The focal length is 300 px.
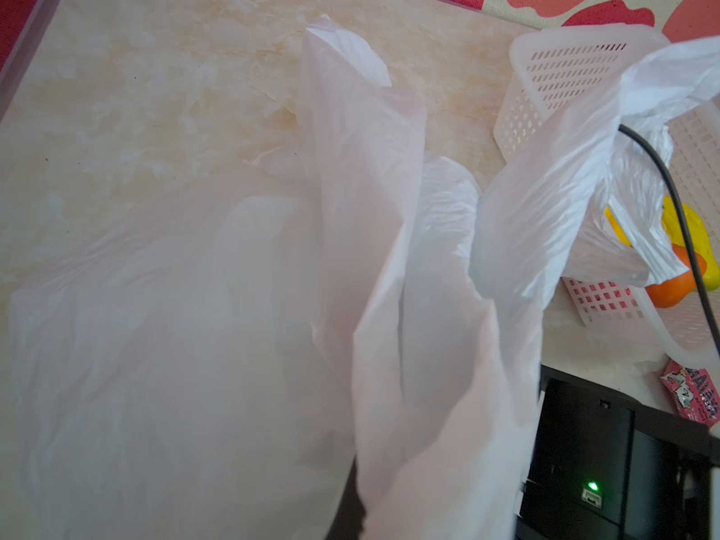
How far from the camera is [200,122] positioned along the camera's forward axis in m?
0.35

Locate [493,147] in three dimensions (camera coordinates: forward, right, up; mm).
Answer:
(408, 188, 161)

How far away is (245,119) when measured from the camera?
357 millimetres

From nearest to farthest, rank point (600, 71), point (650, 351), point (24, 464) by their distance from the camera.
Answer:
1. point (24, 464)
2. point (650, 351)
3. point (600, 71)

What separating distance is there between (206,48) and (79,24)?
0.13 metres

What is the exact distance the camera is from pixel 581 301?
1.133 ft

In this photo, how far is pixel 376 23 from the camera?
43.8 centimetres

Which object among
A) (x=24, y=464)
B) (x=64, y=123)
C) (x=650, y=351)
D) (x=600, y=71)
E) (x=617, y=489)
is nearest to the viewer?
(x=617, y=489)

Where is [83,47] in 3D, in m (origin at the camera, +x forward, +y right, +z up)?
(0.352, -0.305, 0.232)

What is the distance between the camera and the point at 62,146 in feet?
1.04

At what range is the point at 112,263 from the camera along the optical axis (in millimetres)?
292

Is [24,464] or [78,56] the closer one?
[24,464]

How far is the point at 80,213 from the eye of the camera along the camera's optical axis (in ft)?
0.99

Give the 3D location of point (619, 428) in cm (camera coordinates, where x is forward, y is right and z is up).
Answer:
(13.5, 12.2, -6.9)

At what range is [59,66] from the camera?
1.118 ft

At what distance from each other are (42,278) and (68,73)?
214mm

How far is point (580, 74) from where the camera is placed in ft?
1.30

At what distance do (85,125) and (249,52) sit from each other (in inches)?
7.62

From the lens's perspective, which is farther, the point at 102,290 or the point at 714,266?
the point at 714,266

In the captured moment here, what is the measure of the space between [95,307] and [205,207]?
0.402 feet

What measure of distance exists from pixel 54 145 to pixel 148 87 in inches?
4.14

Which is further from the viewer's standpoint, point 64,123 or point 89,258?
point 64,123

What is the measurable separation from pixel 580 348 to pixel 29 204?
58.4 cm
